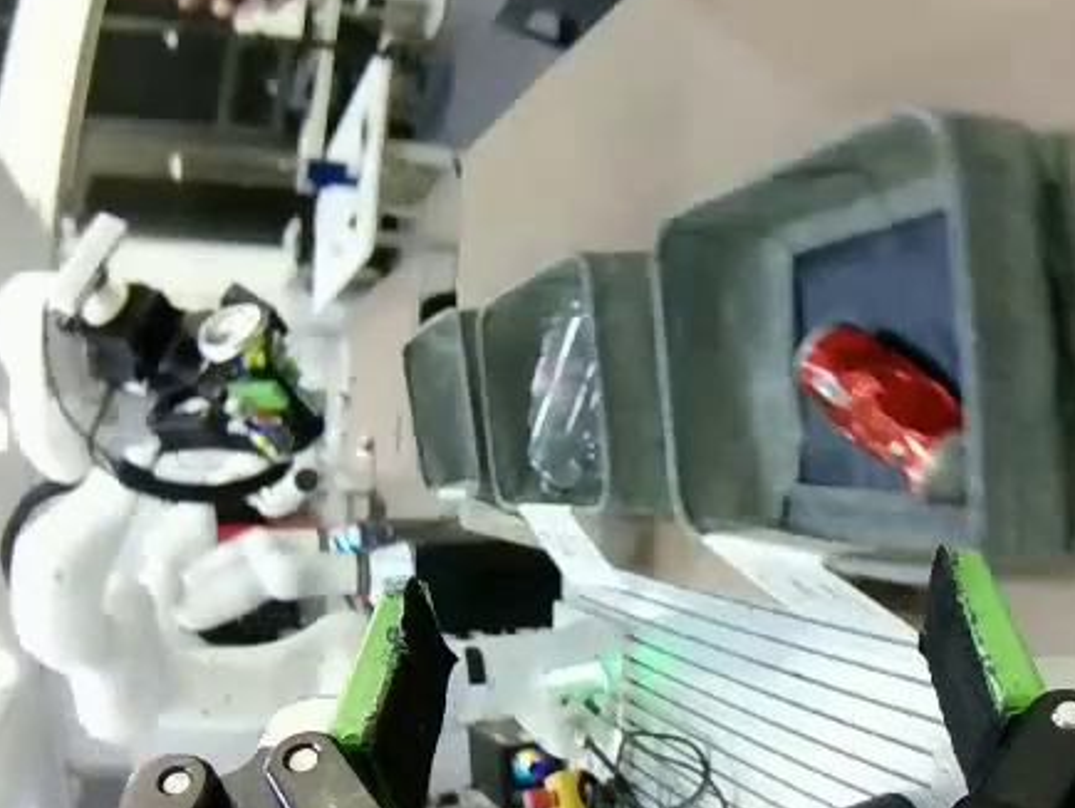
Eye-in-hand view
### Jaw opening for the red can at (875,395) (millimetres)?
~62 millimetres.

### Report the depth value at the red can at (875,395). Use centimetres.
~50.2 centimetres.

